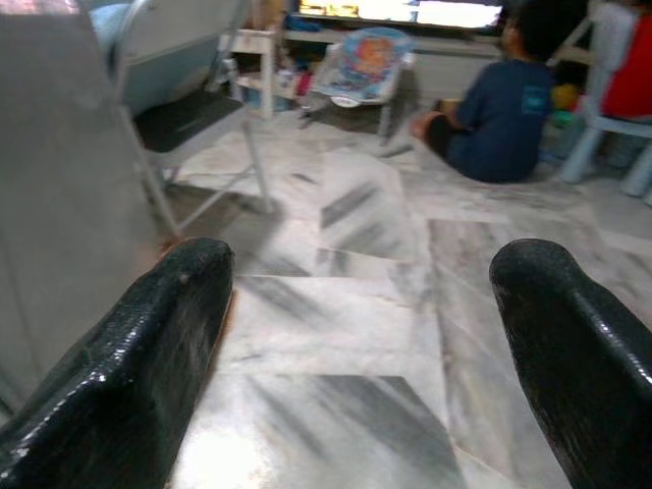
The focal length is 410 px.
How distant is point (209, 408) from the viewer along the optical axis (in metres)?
0.859

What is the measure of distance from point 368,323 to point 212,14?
2.663 feet

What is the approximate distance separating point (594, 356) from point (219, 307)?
7.2 cm

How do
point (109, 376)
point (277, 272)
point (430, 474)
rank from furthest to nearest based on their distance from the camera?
point (277, 272) > point (430, 474) > point (109, 376)

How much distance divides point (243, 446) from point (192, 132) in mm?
699

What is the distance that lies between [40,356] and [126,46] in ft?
1.800

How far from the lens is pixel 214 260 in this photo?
87mm

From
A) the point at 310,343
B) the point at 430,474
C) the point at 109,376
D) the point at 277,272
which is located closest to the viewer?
the point at 109,376

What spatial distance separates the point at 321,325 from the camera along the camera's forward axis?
3.420 feet

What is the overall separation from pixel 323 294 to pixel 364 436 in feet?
1.272

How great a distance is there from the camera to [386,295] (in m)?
1.135

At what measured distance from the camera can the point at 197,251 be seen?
86 mm

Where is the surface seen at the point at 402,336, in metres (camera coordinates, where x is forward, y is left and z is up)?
(1.031, -0.193, -0.242)

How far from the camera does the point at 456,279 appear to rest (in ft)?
3.941

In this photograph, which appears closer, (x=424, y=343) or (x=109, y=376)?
(x=109, y=376)

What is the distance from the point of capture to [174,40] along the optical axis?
84.8 centimetres

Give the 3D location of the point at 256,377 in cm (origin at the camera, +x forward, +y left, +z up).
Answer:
(91.9, 15.4, -30.7)

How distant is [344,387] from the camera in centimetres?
91.7

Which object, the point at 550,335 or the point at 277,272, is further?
the point at 277,272

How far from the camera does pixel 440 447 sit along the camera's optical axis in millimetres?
832

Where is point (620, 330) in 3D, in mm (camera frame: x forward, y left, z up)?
(64, -46, -14)

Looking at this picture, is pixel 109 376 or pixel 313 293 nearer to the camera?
pixel 109 376

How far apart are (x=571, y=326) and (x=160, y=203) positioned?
97.3 centimetres
